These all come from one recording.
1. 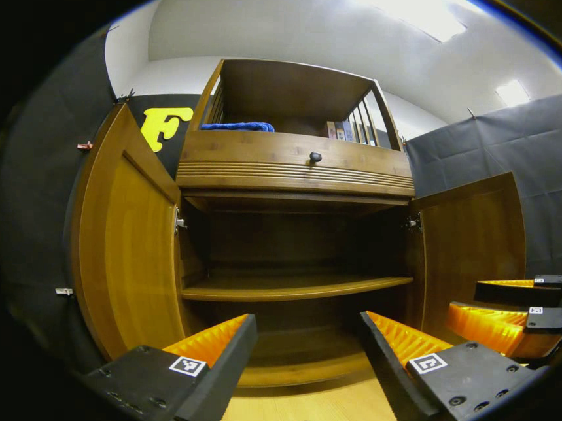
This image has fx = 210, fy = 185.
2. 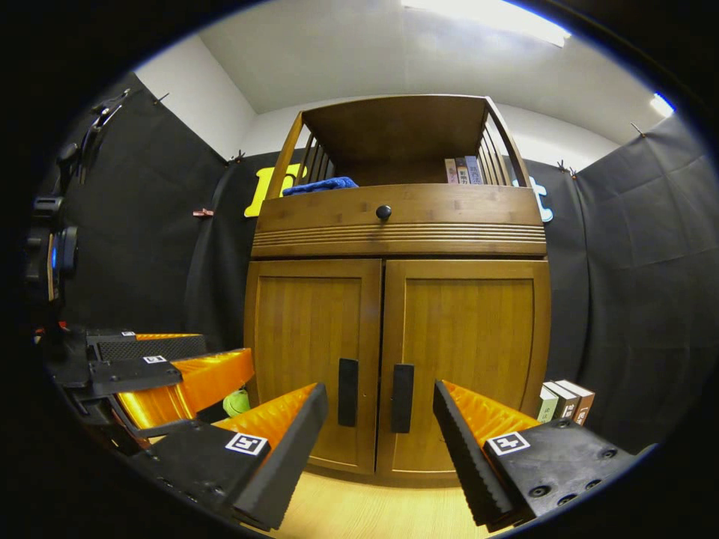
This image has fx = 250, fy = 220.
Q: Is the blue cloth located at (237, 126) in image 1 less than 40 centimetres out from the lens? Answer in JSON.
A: {"estimate": false}
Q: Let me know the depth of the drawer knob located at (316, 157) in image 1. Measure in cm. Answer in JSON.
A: {"estimate_cm": 41.9}
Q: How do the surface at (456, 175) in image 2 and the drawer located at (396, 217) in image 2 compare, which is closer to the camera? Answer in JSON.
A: {"estimate": "drawer located at (396, 217) in image 2"}
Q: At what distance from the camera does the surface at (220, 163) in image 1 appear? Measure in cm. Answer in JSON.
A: {"estimate_cm": 40.2}
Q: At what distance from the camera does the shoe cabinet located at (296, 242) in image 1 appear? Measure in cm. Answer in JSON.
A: {"estimate_cm": 75.5}
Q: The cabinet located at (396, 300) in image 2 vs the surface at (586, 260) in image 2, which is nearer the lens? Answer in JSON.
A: {"estimate": "cabinet located at (396, 300) in image 2"}
